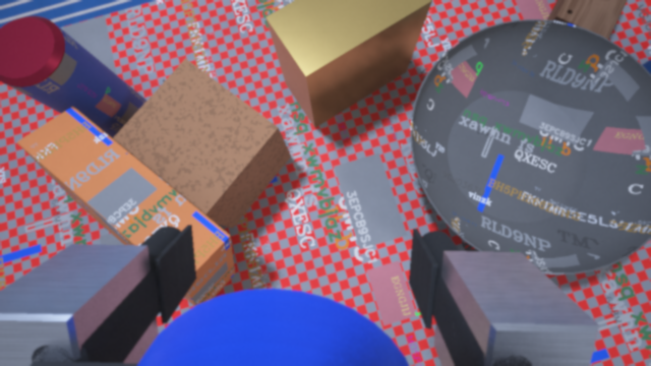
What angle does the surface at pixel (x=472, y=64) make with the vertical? 44°
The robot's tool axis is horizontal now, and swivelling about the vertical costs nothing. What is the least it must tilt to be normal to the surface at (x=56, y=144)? 70°
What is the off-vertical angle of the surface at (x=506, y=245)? 45°
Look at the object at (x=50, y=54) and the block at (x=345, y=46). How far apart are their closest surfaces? 5.4 inches
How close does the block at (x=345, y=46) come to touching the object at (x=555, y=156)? 1.0 inches
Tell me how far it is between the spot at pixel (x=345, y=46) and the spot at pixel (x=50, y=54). 7.8 inches
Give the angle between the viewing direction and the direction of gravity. 12°
